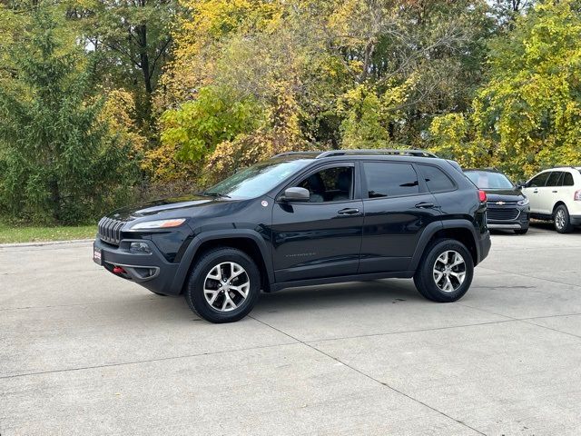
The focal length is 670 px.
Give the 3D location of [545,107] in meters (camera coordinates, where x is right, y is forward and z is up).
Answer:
(8.91, 23.44, 3.86)

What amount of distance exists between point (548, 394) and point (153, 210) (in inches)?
165

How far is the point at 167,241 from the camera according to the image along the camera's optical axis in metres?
6.77

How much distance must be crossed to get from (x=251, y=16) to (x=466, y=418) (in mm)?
27874

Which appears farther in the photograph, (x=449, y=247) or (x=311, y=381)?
(x=449, y=247)

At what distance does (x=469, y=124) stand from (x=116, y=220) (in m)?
20.3

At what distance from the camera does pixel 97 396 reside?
15.8ft

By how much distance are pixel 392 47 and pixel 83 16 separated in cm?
1775

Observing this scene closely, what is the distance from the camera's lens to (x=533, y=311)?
26.0 ft

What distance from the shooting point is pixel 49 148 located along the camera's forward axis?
1939 centimetres

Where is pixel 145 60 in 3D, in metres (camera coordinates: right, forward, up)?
(-8.12, 37.53, 8.83)

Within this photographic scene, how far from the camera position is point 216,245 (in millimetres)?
7078

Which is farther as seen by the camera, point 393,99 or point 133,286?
point 393,99

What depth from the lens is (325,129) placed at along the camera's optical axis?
30.3m

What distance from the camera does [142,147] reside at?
29.1 m

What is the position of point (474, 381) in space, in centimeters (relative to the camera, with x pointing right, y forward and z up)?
(144, 524, -128)

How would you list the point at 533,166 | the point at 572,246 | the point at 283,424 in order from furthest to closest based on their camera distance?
the point at 533,166 > the point at 572,246 > the point at 283,424

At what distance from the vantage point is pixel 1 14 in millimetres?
26891

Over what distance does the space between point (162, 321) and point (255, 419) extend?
297 cm

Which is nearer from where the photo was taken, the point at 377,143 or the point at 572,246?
the point at 572,246

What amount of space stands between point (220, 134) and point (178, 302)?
17.4 meters

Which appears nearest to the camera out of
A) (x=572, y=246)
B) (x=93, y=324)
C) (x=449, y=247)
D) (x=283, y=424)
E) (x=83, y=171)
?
(x=283, y=424)

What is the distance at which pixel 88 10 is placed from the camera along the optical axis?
3603cm
